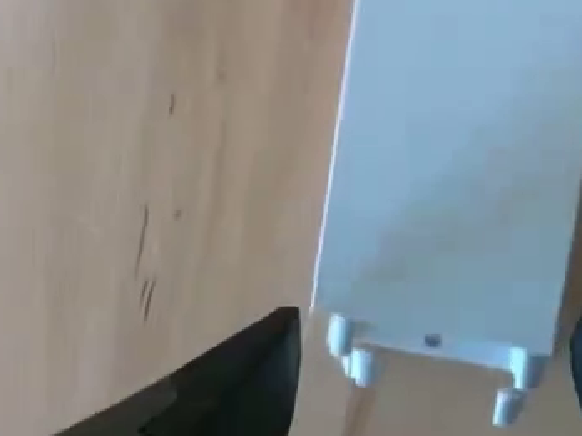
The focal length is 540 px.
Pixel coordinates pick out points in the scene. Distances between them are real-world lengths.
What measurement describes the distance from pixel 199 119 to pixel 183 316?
0.063 meters

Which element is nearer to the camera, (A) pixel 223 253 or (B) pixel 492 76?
(B) pixel 492 76

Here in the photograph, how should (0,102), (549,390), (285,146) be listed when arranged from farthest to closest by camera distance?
(0,102), (285,146), (549,390)

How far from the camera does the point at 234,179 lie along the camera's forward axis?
0.575ft

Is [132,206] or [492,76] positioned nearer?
[492,76]

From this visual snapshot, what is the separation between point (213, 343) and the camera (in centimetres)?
17.8

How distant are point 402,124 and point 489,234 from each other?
1.11 inches

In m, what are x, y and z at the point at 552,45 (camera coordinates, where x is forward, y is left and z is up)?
(0.100, -0.051, 0.034)

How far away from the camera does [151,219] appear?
18.4 centimetres

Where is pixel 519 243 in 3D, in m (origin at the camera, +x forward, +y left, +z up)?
(0.102, -0.045, -0.005)

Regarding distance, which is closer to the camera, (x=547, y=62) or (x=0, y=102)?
(x=547, y=62)

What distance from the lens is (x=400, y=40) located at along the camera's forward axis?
10.7cm

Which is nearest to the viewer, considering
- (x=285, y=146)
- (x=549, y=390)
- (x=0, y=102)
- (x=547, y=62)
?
(x=547, y=62)

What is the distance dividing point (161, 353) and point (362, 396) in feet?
0.220

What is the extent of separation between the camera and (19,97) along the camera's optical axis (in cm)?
19.9

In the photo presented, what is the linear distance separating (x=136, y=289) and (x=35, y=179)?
2.02 inches

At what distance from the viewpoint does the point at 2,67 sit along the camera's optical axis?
0.659ft

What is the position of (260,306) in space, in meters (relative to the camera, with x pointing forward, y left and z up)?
(0.173, 0.009, -0.028)

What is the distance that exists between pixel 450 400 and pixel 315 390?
4.2 cm

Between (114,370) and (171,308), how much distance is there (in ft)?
0.097

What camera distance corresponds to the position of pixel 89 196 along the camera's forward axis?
191mm

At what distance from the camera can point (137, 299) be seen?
18.6cm

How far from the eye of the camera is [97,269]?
19.0cm
